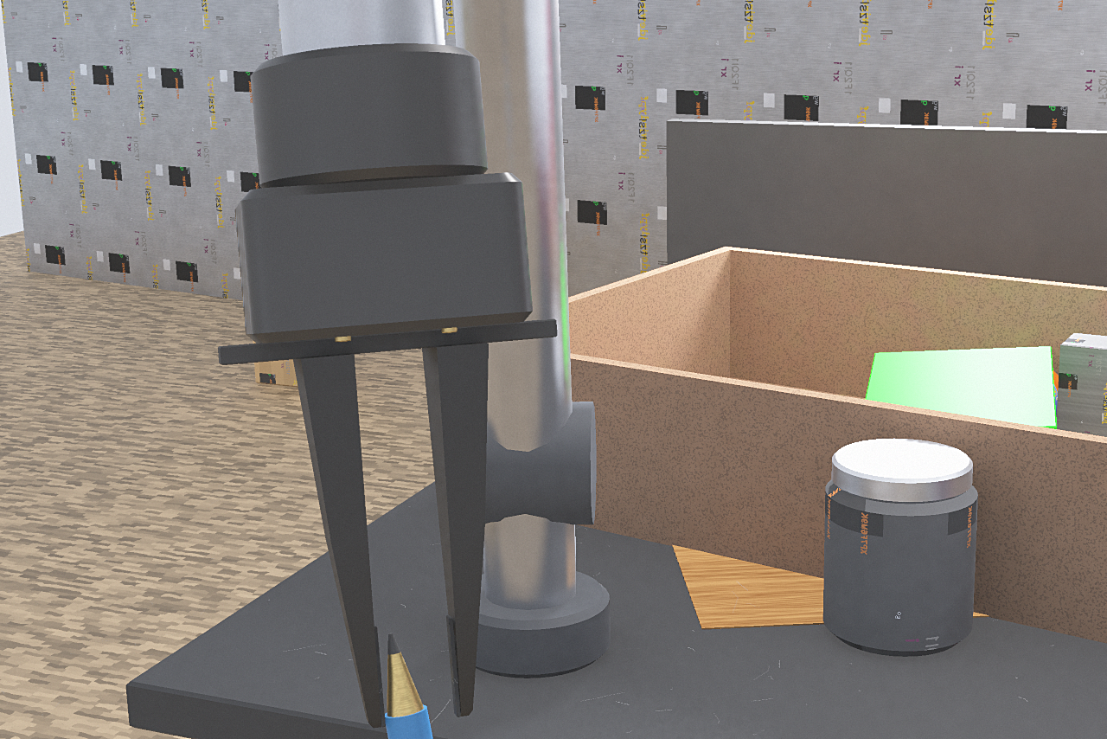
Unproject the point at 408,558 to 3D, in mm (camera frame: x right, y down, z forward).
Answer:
(-97, 126, 1180)

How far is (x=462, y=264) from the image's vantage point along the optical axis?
0.557 m

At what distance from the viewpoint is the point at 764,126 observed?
1742mm

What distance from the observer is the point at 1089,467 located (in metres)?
1.005

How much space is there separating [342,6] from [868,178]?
122.3 cm

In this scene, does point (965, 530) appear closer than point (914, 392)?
Yes

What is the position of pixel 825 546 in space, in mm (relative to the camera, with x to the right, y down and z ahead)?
(159, 103, 1030)

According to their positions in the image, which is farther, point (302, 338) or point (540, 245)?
point (540, 245)

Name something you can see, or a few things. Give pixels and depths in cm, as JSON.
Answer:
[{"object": "jar", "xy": [899, 547], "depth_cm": 98.6}]

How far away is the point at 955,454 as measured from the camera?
1.020 metres

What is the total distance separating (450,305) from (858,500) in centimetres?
49.4

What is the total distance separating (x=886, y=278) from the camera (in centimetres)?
148.4

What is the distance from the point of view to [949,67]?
412.9cm

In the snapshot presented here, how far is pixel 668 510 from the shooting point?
118.7 centimetres

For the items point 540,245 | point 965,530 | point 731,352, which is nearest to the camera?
point 540,245

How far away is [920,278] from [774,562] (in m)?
0.411

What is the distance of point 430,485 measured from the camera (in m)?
1.327

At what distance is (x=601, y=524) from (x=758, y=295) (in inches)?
16.06
